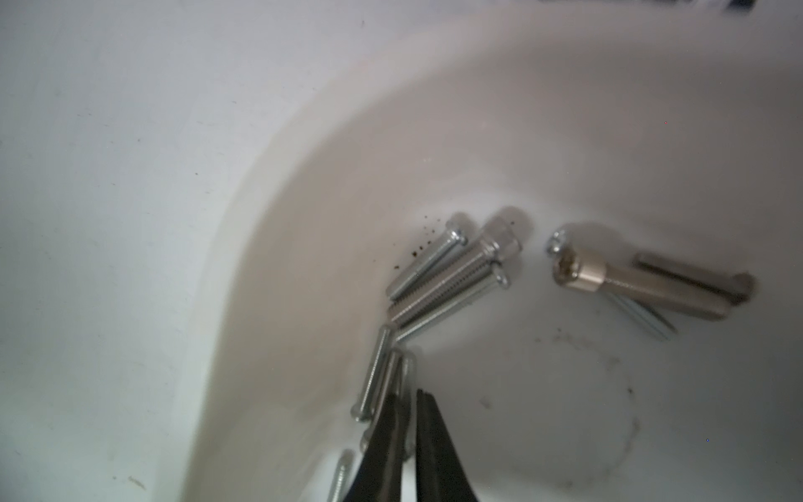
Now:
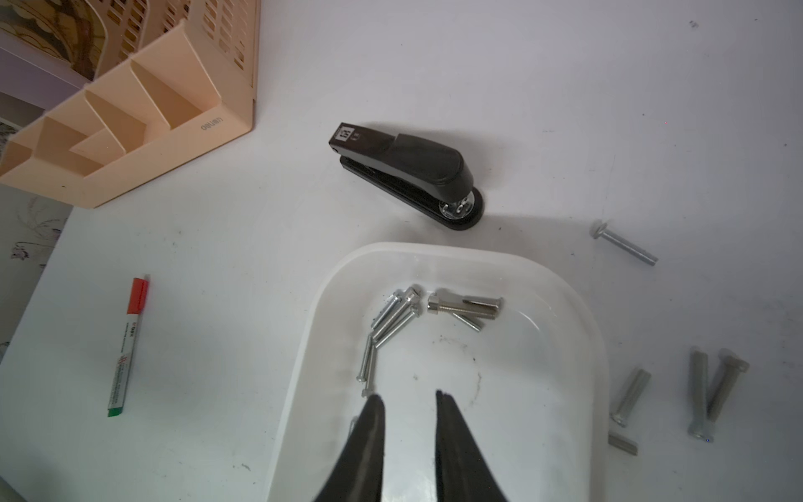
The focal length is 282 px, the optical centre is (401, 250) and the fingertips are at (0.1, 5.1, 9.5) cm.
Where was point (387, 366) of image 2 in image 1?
[423, 375]
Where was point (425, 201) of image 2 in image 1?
out of view
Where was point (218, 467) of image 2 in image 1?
[94, 477]
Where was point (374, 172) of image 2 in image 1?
out of view
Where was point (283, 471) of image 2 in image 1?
out of view
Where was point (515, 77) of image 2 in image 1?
out of view
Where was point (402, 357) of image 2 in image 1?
[459, 361]
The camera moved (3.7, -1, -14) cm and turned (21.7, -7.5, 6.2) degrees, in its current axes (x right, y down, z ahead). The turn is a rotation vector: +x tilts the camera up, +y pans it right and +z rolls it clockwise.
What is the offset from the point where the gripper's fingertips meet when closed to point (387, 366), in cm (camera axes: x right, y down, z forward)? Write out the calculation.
Same point in image 1: (423, 375)
Lens distortion: small
With the camera's turn undone = (423, 375) rotated by (-21.7, 7.5, -6.2) degrees = (499, 537)
Disparity in y = 537 - 366 = 171 px
Pixels from centre = 537 - 250 = 287 px
Depth = (focal length × move down - pixels from centre × move ahead) / disparity = (282 × (-1) - 287 × (-14)) / 171 = (-282 - (-4018)) / 171 = 3736 / 171 = 21.8 cm
Right of the camera ≈ -1.1 cm
Down from the camera ≈ 8.5 cm
Offset = (right, down, depth) - fingertips = (-1.1, 8.5, 21.8) - (0.1, 5.1, 9.5) = (-1.2, 3.4, 12.3) cm
Between the fingers? no
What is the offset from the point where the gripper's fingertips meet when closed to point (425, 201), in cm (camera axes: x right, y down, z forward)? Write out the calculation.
Same point in image 1: out of view, so can't triangulate
Depth by eye ≈ 24.0 cm
Right of the camera ≈ 2.1 cm
Down from the camera ≈ -3.9 cm
Offset = (right, down, depth) - fingertips = (2.1, -3.9, 24.0) - (0.1, 5.1, 9.5) = (2.0, -9.0, 14.5) cm
Between the fingers? no
